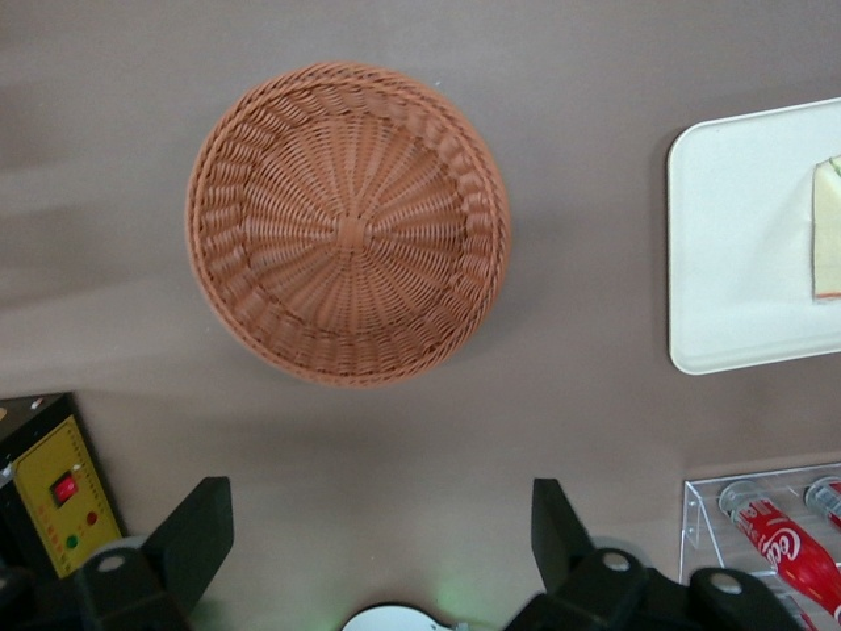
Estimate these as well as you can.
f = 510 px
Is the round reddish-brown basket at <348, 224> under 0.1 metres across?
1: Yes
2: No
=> 2
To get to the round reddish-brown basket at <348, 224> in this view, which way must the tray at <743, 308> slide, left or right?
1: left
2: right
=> 1
